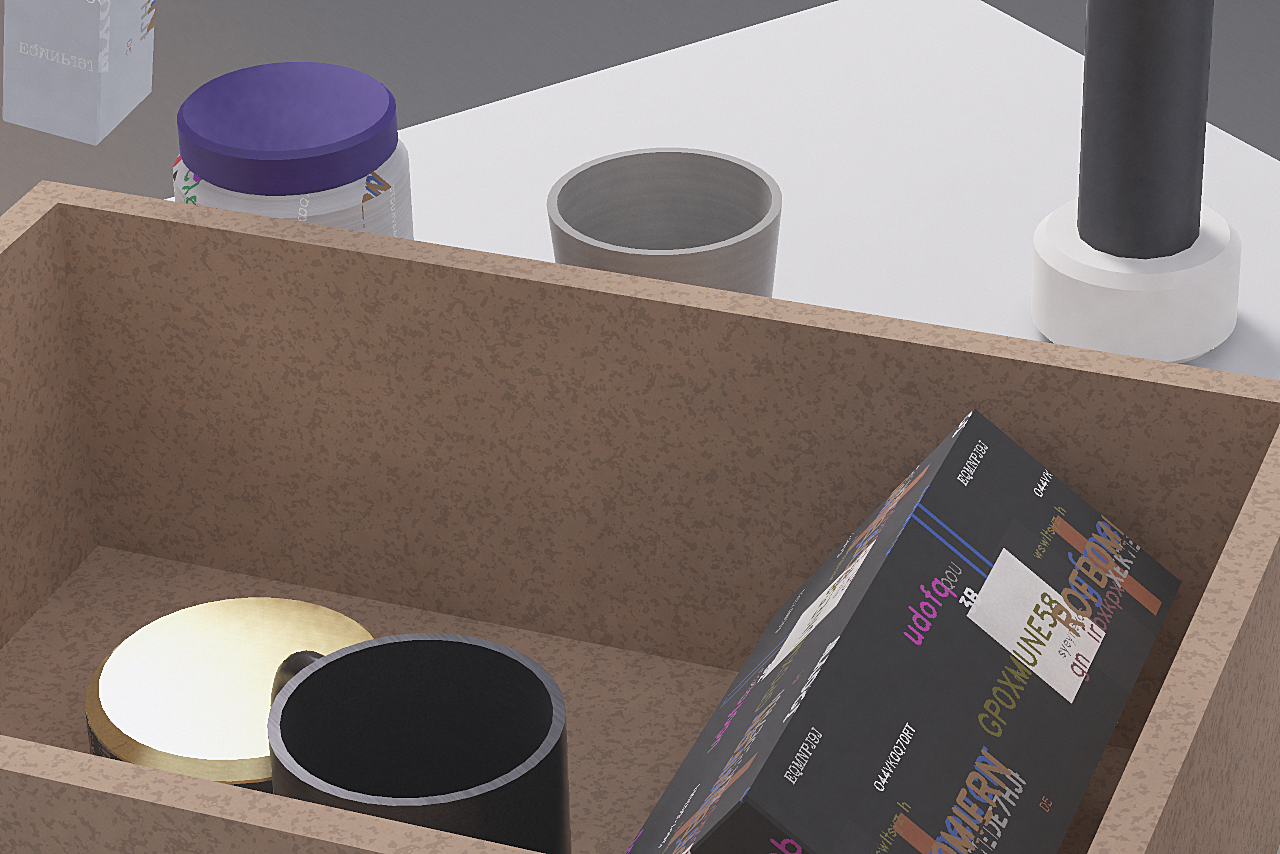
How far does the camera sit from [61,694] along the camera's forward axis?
103.0cm

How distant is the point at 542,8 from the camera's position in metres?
3.647

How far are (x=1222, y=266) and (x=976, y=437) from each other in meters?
0.277

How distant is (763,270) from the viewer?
1.054 meters

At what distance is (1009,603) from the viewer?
88.6 cm

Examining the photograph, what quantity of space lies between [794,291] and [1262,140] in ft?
7.201

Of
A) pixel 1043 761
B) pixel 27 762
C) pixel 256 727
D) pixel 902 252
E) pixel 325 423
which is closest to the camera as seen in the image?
pixel 27 762

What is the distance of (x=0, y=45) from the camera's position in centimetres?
360.0

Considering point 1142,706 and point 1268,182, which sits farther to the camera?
point 1268,182

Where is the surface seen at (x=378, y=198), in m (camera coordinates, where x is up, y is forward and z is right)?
(0.069, 1.093, -0.079)

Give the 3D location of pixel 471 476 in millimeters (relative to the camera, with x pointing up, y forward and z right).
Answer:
(-14, 1032, -48)

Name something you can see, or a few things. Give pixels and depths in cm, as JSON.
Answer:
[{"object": "mug", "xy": [427, 737], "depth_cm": 90.5}]

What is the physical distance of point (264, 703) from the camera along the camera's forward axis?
0.963 m

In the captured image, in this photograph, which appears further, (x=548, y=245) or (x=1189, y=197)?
(x=548, y=245)

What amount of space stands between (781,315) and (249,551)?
199 millimetres

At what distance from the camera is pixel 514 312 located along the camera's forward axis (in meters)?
0.999

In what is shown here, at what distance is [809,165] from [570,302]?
1.117 ft

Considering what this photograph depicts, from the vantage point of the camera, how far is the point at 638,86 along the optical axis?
54.18 inches
